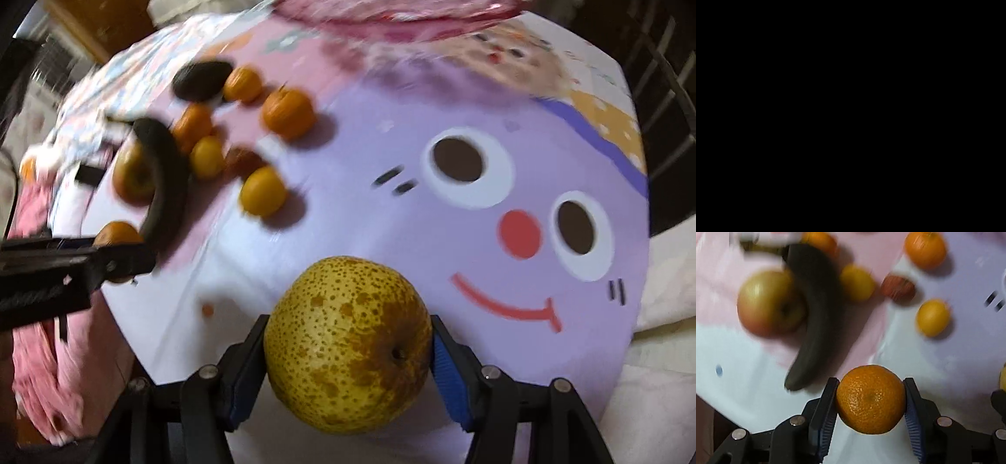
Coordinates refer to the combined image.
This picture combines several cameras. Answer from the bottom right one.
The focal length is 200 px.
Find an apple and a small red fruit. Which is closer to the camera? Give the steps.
Apple: at (768, 305), depth ≈ 13.1 cm
Small red fruit: at (898, 288), depth ≈ 16.3 cm
Compare the depths: 13.1 < 16.3
Closer: apple
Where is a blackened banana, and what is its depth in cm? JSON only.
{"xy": [817, 309], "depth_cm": 14.0}
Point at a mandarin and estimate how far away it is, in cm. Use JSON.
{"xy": [870, 399], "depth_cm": 9.4}
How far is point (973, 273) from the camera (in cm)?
19.0
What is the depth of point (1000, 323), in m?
0.185
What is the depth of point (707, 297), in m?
0.191
